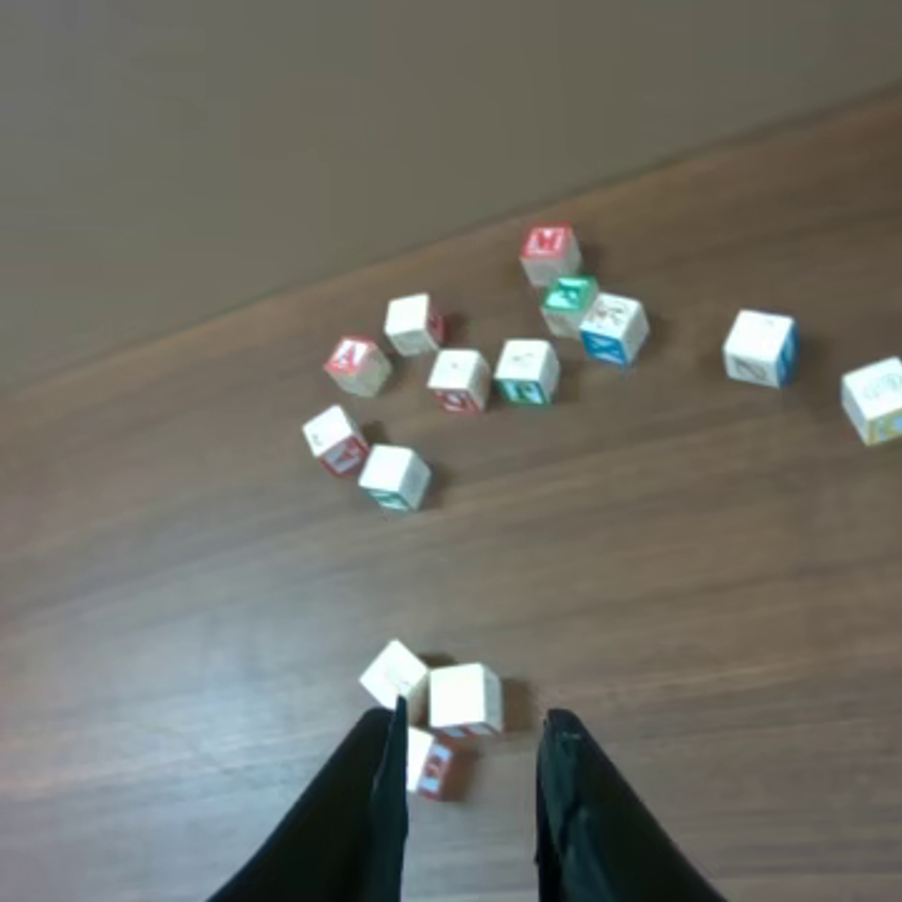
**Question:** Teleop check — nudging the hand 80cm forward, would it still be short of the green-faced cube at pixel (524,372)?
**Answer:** no

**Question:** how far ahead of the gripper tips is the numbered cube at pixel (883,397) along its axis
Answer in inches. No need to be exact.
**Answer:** roughly 13in

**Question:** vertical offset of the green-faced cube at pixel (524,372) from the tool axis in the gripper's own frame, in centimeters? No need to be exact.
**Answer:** 10cm down

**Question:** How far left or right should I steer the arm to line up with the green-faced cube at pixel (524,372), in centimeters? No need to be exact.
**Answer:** 3cm right

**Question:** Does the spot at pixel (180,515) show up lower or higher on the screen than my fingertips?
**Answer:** higher

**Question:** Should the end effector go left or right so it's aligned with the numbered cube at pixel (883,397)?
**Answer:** right

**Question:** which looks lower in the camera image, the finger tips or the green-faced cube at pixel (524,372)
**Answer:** the finger tips

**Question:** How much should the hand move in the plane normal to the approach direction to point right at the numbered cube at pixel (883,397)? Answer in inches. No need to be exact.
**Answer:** 8in right, 3in down

